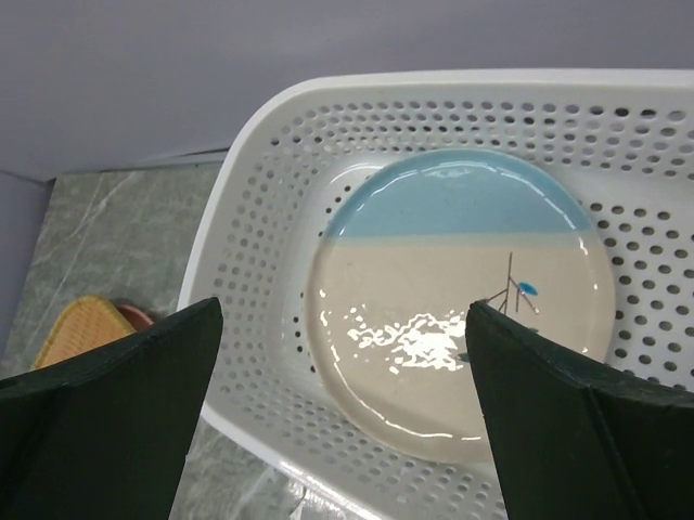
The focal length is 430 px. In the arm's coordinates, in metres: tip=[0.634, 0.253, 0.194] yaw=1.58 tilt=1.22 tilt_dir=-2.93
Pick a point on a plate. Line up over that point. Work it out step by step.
Plate: at (449, 230)
Where the gripper would land: (463, 348)
Gap right in the image ≈ -0.003 m
Gap up in the image ≈ 0.083 m
Image right, in the arm's axes = (cos(yaw), sin(yaw)) = (cos(1.58), sin(1.58)) = (-0.009, 1.000)
Image up, in the arm's axes = (-sin(yaw), cos(yaw)) = (-1.000, -0.009)
Move = gap right × image right + gap up × image up = -0.003 × (-0.009, 1.000) + 0.083 × (-1.000, -0.009) = (-0.083, -0.004) m
Goal = tip + move = (0.634, 0.253) + (-0.083, -0.004) = (0.551, 0.249) m
Distance to move = √((-0.083)² + (-0.004)²) = 0.083 m
Lined up already (within 0.02 m)? 0.083 ≥ 0.02, so no
